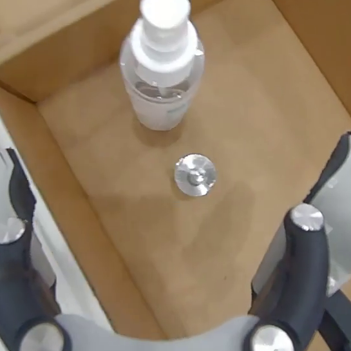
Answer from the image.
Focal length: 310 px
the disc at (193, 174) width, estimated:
3.1 cm
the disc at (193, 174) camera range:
22.0 cm
